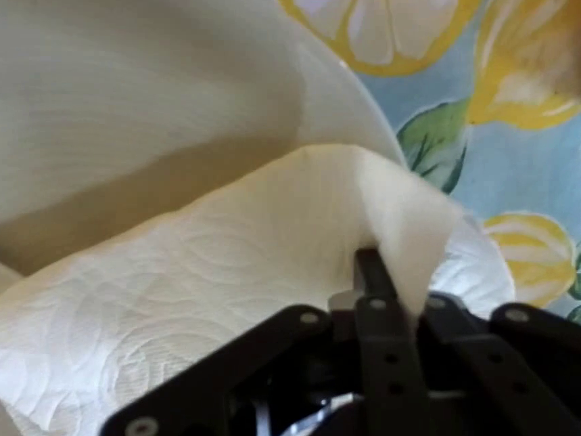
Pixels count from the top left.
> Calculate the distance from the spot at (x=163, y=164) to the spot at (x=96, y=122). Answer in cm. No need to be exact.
Roughly 2 cm.
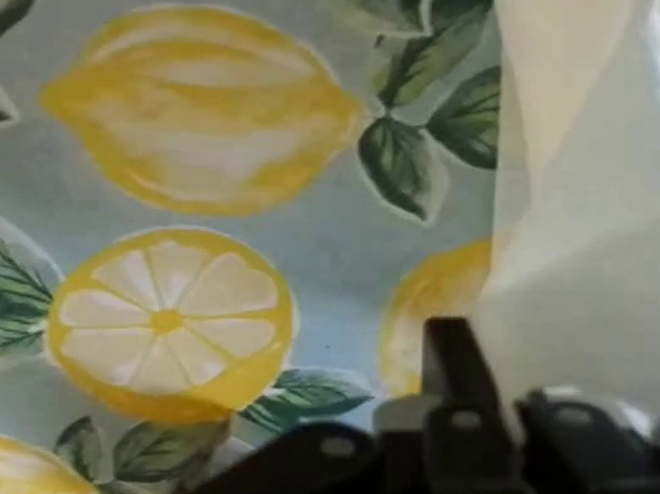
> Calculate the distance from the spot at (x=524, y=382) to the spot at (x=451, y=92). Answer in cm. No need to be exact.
Roughly 13 cm.
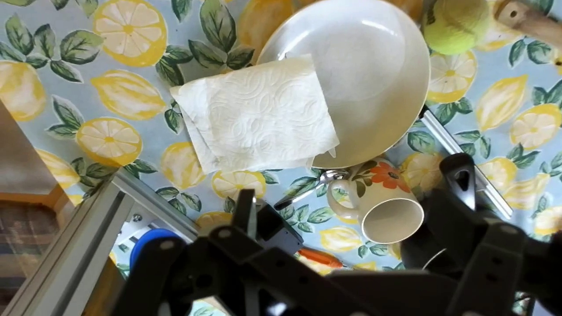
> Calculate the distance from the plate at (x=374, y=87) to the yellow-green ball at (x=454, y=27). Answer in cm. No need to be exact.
Roughly 11 cm.
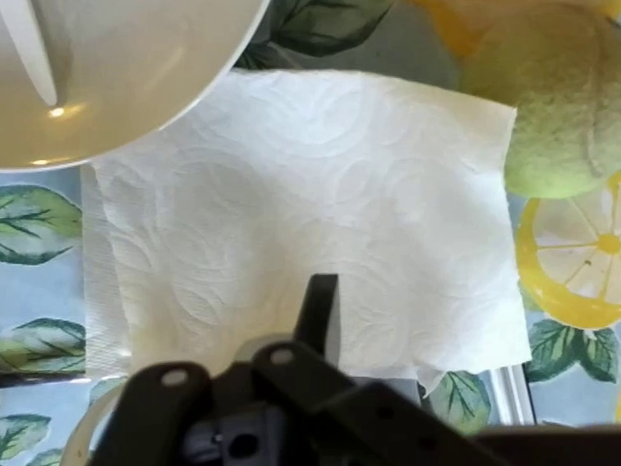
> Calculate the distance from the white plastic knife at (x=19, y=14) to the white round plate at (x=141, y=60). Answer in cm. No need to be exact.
Roughly 5 cm.
